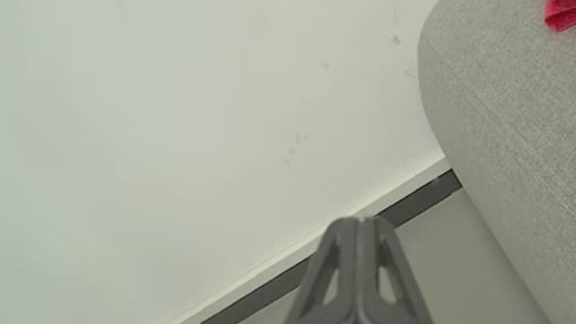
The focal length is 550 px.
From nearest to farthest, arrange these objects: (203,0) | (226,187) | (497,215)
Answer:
(497,215), (203,0), (226,187)

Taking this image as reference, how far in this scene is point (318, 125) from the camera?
71.9 centimetres

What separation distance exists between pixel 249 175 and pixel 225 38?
182 millimetres

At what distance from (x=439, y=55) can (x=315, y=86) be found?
0.857 feet

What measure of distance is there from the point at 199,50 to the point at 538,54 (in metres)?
0.433

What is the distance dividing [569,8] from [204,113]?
481 mm

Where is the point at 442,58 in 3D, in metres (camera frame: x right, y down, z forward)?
(0.127, -0.086, 0.444)

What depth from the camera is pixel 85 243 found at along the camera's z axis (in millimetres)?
801

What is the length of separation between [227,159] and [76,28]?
22.3 cm

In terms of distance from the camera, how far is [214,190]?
764 millimetres

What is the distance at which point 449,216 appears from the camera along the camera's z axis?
2.434ft

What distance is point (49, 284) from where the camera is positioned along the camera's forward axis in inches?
32.85

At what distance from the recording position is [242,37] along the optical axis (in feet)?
2.182

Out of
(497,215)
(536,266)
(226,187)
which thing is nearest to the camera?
(536,266)

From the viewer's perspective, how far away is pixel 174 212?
78.1cm

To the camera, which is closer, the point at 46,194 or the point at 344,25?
the point at 344,25

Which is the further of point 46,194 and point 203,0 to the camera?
point 46,194

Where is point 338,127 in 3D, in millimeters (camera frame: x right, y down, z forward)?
(67, -46, 721)

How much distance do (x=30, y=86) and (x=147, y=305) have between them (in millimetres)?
355

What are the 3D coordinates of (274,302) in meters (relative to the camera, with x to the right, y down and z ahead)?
(-0.021, 0.218, 0.854)

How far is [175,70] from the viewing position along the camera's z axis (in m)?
0.686

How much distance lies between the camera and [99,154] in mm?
737
